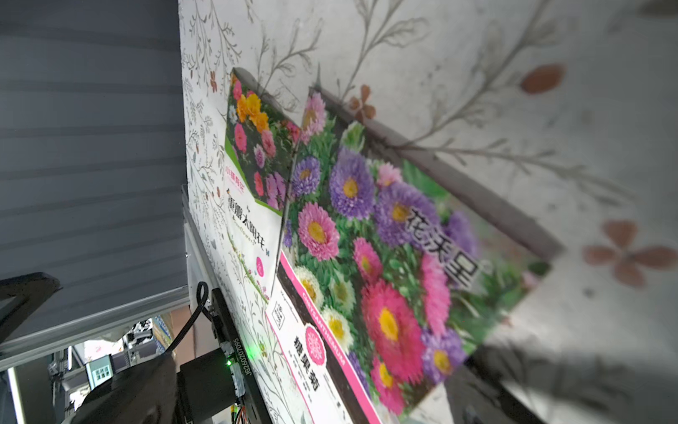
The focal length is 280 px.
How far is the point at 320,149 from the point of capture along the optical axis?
133 mm

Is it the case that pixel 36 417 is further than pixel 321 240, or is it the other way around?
pixel 36 417

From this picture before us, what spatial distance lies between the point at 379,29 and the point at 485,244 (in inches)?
2.87

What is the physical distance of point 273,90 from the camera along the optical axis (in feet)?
0.521

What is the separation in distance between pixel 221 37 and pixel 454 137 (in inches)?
8.00

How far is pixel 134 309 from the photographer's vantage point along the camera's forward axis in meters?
0.553

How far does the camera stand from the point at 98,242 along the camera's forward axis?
1.457 ft

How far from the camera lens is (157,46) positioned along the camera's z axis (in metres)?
0.334

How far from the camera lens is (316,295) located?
16.0 centimetres

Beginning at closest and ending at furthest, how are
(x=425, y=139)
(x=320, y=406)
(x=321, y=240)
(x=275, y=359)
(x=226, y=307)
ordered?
(x=425, y=139) < (x=321, y=240) < (x=320, y=406) < (x=275, y=359) < (x=226, y=307)

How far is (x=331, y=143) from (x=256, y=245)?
0.126 meters

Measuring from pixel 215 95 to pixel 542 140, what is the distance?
24.7 centimetres

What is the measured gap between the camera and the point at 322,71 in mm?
123

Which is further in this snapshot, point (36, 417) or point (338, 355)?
point (36, 417)

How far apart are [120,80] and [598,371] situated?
46.6cm

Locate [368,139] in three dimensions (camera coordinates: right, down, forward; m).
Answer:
(0.011, -0.026, 0.109)

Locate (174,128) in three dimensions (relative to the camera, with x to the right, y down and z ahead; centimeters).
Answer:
(-25.0, -11.8, 40.4)

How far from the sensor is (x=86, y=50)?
29.7cm

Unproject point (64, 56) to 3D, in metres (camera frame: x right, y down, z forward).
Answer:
(-0.310, -0.164, 0.289)

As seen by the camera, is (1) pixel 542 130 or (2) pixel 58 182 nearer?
(1) pixel 542 130

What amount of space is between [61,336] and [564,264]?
743mm

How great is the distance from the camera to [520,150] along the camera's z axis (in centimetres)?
7.2

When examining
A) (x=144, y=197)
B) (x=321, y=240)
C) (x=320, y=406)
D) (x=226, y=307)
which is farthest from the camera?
(x=144, y=197)
